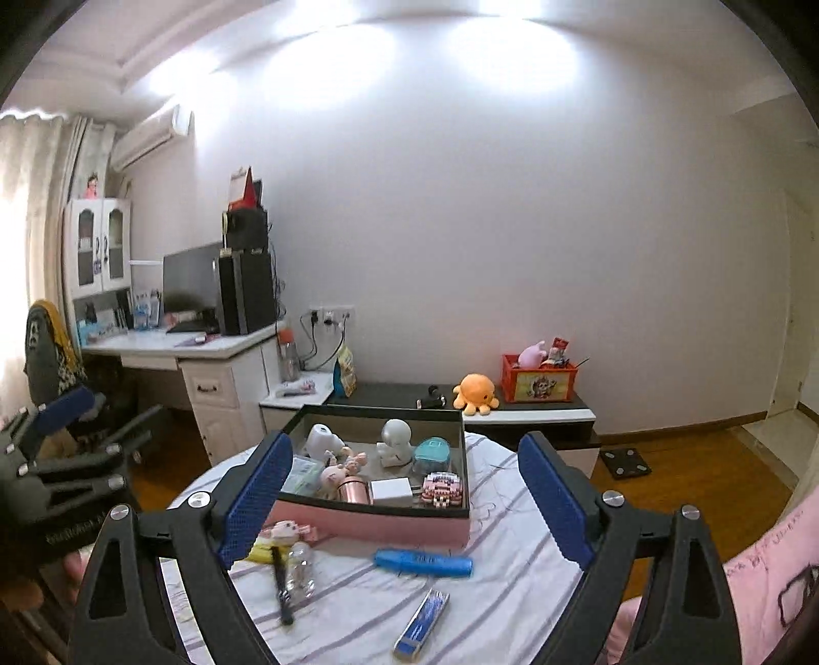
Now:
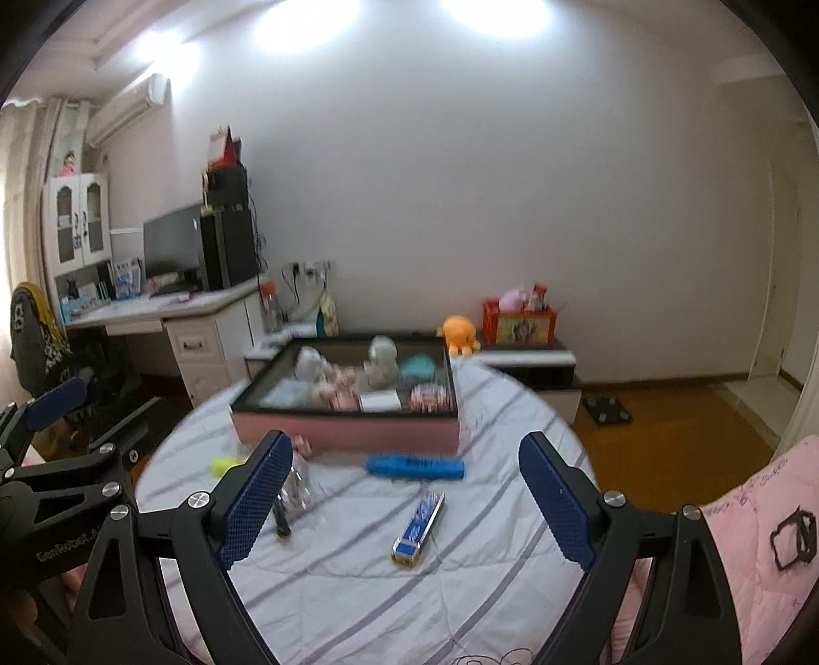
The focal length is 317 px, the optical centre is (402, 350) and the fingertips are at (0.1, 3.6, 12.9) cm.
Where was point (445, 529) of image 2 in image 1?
[447, 627]
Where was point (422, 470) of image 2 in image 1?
[429, 566]
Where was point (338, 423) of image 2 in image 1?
[346, 513]
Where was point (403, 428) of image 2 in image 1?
[412, 523]
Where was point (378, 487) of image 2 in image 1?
[383, 580]
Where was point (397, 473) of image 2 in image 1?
[403, 568]
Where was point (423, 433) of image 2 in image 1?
[432, 528]
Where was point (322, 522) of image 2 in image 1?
[325, 613]
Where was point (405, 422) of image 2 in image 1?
[414, 518]
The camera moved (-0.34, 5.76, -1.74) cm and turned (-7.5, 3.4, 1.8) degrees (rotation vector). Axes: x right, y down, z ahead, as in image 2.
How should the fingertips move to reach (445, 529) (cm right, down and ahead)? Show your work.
In image 1: (447, 627)
Lens distortion: too large to triangulate
Estimated depth: about 24.6 cm
Right of the camera: about 3.8 cm
Down from the camera: about 15.9 cm
Offset = (right, down, depth) - fingertips = (3.8, 15.9, 24.6) - (0.1, 3.6, 12.9) = (3.7, 12.3, 11.7) cm
Is that point where the fingertips would close? no
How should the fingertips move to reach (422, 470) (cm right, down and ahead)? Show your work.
In image 1: (429, 566)
Lens distortion: too large to triangulate
Estimated depth: about 30.7 cm
Right of the camera: about 2.0 cm
Down from the camera: about 12.3 cm
Offset = (right, down, depth) - fingertips = (2.0, 12.3, 30.7) - (0.1, 3.6, 12.9) = (1.9, 8.7, 17.8) cm
Is that point where the fingertips would close? no
